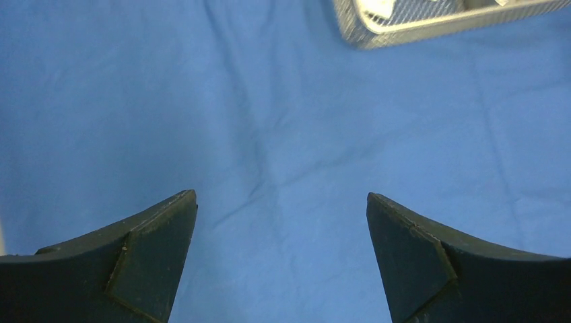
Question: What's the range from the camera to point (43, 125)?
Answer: 30.8 cm

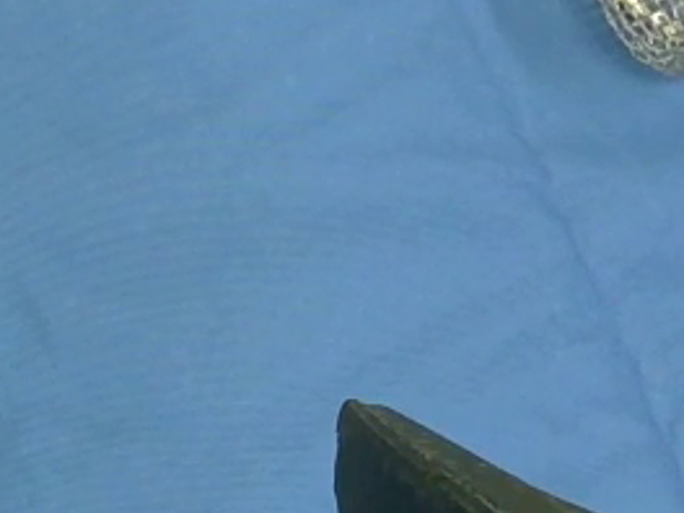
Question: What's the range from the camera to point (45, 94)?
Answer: 29.5 cm

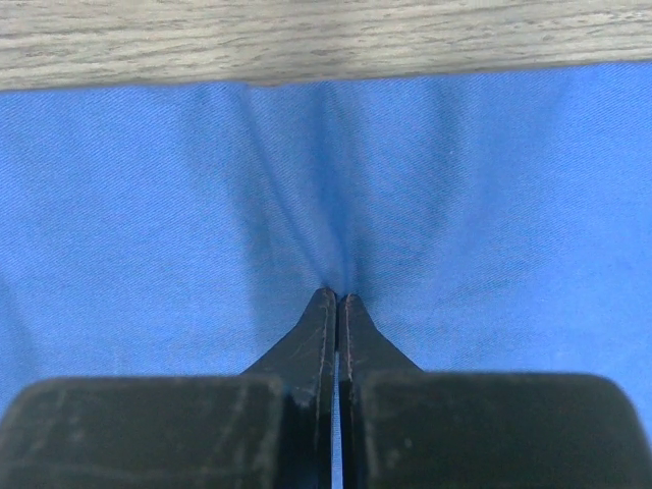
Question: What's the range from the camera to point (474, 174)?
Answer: 13.3 cm

